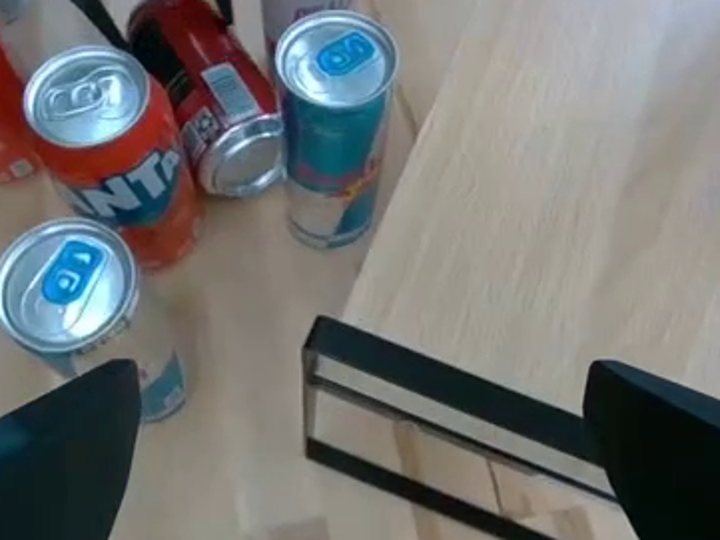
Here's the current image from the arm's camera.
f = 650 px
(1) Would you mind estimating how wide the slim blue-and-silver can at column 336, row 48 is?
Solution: 4.4 cm
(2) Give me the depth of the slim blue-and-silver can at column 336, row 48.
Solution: 27.4 cm
